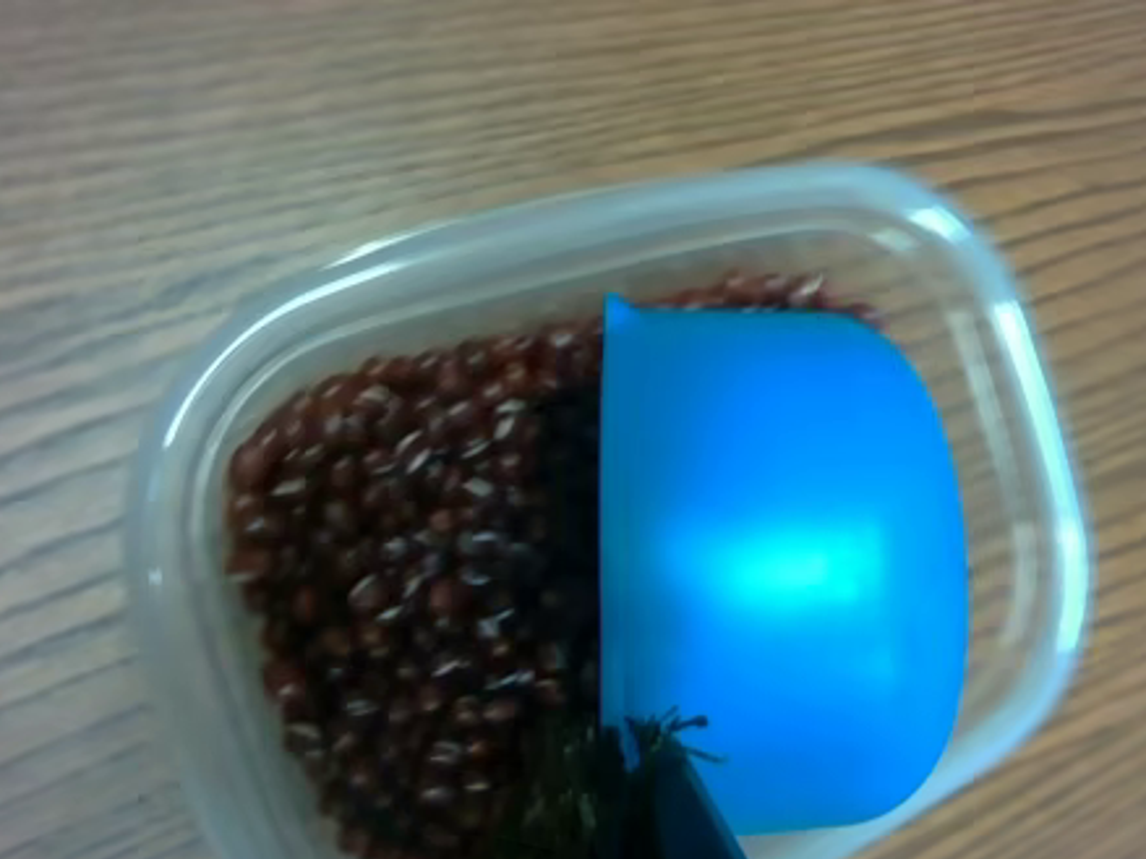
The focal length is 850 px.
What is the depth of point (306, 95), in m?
0.191
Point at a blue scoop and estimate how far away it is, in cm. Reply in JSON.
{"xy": [781, 520], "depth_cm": 10.7}
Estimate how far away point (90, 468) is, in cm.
17.3
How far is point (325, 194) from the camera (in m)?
0.191
